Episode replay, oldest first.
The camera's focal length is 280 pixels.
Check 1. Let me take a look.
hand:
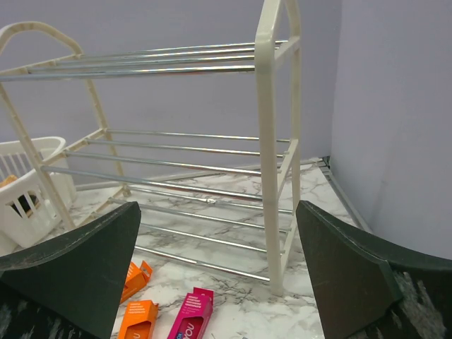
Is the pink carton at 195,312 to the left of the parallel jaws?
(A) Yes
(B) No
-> A
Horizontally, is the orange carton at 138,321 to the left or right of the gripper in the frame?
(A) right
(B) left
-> B
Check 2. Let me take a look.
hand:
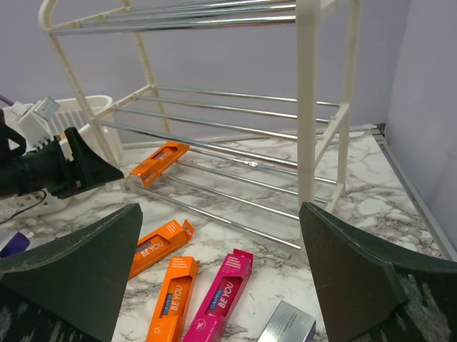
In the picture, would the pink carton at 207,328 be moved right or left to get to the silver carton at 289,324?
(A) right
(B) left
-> A
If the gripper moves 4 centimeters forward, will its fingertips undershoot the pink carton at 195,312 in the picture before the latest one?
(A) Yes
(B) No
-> B
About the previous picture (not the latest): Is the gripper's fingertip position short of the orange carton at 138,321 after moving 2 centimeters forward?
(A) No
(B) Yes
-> A
